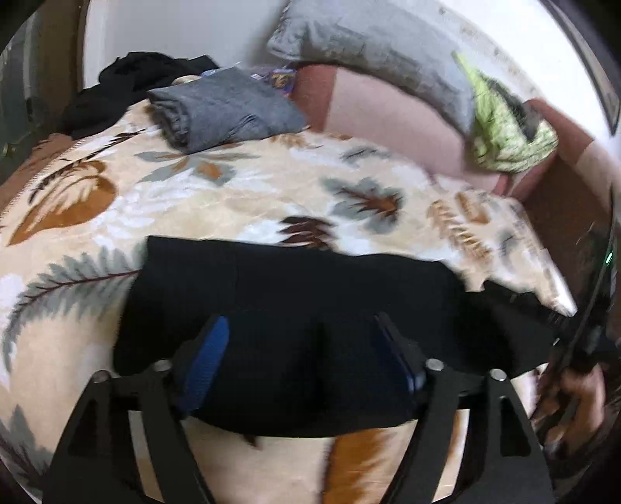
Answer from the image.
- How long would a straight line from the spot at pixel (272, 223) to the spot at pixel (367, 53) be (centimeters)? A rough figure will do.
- 49 cm.
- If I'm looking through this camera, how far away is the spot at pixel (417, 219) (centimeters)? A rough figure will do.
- 33 cm.
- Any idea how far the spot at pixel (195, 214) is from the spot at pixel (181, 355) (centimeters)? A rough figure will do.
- 17 cm.
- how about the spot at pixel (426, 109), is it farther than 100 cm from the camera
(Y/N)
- N.
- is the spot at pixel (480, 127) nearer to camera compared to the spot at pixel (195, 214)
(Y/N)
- N.
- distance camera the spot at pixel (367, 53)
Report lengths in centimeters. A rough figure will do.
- 39 cm.
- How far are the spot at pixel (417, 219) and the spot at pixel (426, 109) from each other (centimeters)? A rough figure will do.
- 40 cm.
